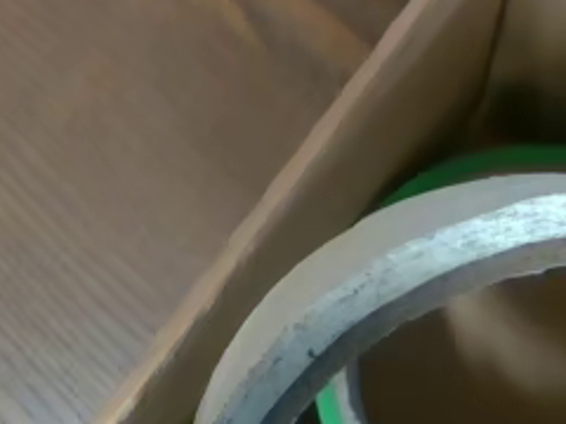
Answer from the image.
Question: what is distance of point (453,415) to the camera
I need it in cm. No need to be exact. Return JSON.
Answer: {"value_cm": 20}

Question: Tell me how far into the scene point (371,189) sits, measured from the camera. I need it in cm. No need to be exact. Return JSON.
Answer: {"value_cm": 16}

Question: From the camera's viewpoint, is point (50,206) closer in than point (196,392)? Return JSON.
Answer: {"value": false}

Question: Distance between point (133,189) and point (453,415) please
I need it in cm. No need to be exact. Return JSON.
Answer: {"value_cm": 11}

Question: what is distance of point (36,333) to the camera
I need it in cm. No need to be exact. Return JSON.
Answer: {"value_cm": 23}

